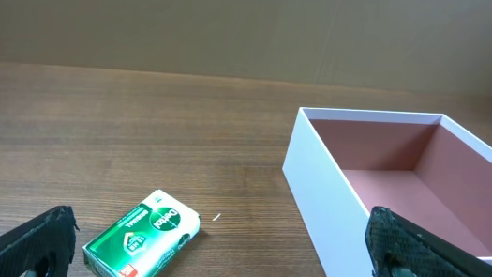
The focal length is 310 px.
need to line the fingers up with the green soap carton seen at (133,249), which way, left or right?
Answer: Left
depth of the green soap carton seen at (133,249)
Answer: 243 mm
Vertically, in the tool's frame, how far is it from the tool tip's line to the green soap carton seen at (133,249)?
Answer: Down by 133 mm
